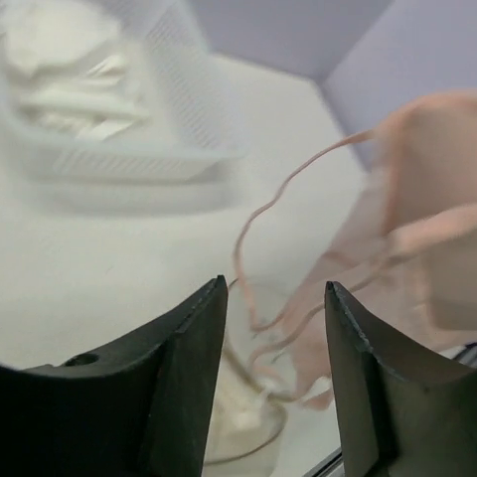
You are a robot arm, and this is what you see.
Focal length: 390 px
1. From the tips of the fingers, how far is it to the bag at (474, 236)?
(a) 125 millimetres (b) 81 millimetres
(b)
